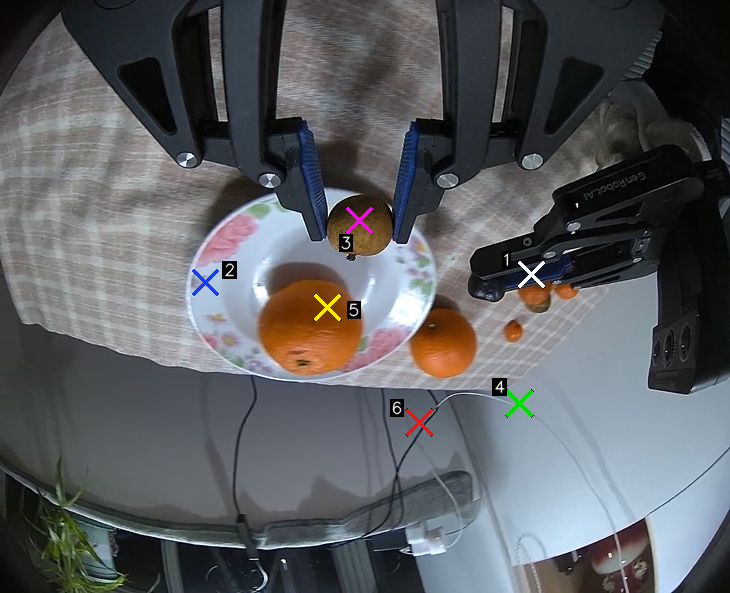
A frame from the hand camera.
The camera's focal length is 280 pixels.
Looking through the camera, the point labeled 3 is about 107 mm away.
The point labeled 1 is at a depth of 155 mm.
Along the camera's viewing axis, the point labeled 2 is 161 mm out.
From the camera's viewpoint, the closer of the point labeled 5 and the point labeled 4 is the point labeled 5.
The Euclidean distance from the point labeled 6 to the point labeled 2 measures 520 mm.
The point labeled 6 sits 551 mm from the camera.
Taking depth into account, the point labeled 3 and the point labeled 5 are 82 mm apart.
